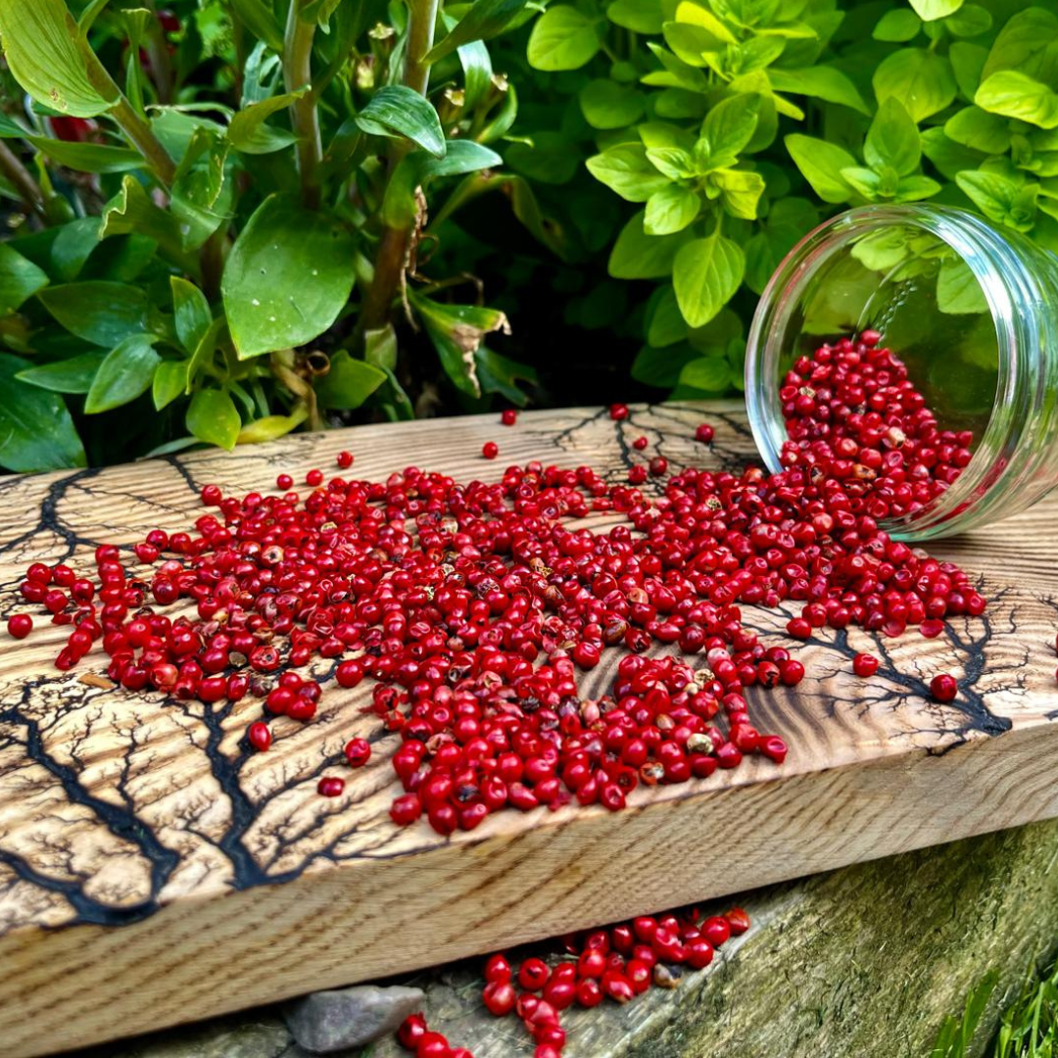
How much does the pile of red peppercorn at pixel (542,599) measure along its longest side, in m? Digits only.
0.192
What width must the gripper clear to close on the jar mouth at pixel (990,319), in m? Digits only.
0.071
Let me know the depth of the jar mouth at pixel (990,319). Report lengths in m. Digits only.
0.384
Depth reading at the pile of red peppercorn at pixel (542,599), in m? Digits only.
0.341
